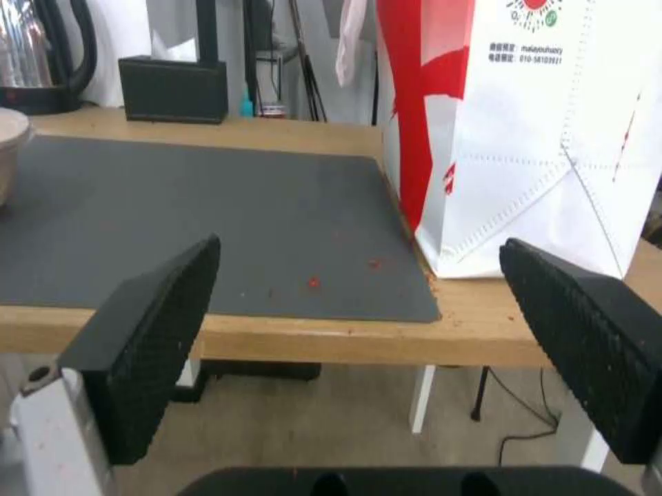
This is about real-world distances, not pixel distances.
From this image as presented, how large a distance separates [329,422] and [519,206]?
42.60 inches

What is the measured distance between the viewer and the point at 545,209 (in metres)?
0.302

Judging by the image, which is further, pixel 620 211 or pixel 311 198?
pixel 311 198

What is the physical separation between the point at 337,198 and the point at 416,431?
0.989 metres

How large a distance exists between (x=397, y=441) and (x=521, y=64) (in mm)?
1134

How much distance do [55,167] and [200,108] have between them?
331 millimetres

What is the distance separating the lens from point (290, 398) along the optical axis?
129.7cm

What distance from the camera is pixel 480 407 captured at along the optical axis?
4.219ft

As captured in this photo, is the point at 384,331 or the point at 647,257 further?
the point at 647,257

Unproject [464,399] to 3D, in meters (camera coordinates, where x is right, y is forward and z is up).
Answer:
(0.549, 1.368, -0.474)

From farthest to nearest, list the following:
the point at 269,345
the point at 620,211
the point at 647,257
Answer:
1. the point at 647,257
2. the point at 620,211
3. the point at 269,345

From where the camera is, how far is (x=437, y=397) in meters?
1.365

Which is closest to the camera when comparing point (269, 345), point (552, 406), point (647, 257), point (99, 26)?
point (269, 345)

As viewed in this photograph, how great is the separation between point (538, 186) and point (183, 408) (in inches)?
49.91

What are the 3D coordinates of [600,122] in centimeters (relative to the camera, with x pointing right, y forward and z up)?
(22.7, 27.8, 7.9)

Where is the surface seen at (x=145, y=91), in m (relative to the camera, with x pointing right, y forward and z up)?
(-0.409, 0.732, 0.257)

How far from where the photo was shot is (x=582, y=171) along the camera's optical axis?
0.291 metres

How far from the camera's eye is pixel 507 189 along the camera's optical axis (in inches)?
11.74

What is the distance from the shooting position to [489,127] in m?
0.284

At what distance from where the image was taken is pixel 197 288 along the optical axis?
0.102m

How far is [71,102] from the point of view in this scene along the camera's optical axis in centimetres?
76.4

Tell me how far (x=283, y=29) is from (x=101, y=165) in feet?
7.494

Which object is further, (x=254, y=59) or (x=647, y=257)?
(x=254, y=59)
